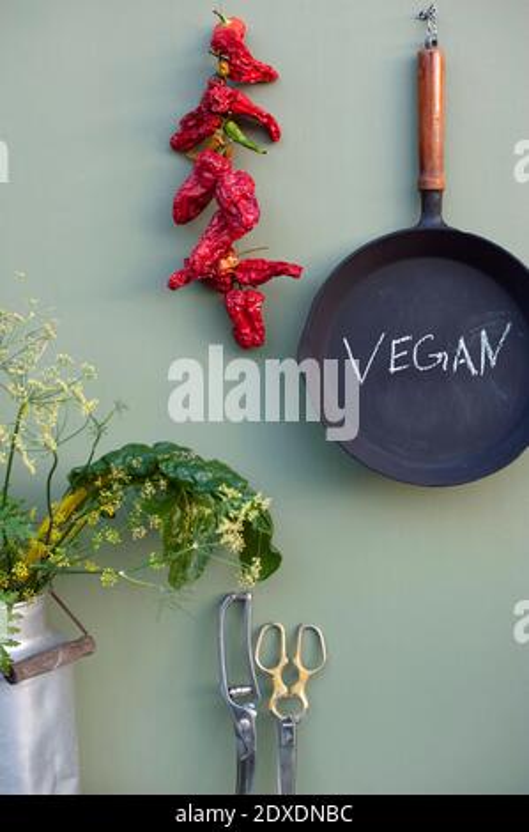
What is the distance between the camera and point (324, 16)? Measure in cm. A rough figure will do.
162 centimetres

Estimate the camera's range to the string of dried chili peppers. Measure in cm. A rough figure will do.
155 centimetres

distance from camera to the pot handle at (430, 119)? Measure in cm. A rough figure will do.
158 centimetres

